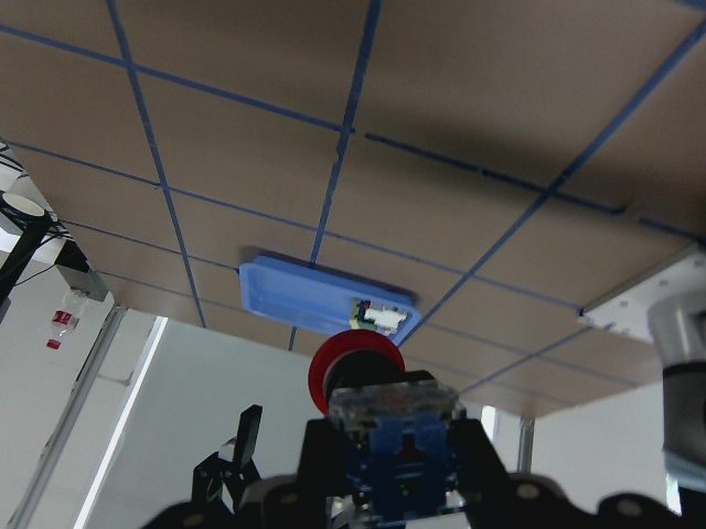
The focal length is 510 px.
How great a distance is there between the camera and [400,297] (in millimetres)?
904

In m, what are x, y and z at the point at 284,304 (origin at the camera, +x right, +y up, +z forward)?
(-0.151, -0.085, 1.090)

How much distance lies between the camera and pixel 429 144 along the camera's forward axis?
0.553 metres

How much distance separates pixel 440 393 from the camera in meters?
0.155

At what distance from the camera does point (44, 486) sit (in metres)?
1.176

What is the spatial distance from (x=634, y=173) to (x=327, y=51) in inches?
13.12

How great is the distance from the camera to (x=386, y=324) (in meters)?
0.967

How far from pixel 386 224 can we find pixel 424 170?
141mm

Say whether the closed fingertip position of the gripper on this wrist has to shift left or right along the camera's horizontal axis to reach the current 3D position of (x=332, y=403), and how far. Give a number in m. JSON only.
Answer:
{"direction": "left", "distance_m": 0.019}

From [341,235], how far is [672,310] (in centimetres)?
47.2

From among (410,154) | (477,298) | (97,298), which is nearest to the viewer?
(410,154)

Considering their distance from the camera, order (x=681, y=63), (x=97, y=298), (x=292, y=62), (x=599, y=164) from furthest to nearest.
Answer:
(x=97, y=298)
(x=599, y=164)
(x=292, y=62)
(x=681, y=63)

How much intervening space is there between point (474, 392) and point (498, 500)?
1345 millimetres

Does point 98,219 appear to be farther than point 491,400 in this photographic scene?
No

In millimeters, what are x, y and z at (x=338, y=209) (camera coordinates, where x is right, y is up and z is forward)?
(-24, 76, 714)

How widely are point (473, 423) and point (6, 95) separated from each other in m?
0.728

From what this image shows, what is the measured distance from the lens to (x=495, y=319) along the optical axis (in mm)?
925

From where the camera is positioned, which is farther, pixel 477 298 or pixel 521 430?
pixel 521 430

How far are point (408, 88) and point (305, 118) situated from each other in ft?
0.418

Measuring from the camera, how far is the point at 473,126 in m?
0.516

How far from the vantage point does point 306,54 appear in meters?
0.480

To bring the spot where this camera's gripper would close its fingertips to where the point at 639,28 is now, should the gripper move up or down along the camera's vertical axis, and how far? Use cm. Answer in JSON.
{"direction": "up", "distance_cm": 23.7}

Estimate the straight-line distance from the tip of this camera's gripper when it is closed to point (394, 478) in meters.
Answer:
0.021

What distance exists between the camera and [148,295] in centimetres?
125.7

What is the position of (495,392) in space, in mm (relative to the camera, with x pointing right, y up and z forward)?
(368, -337, 1344)

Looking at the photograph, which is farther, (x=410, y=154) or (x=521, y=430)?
(x=521, y=430)

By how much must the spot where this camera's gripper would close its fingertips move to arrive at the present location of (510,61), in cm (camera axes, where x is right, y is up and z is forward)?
(12.0, 23.1, 27.8)
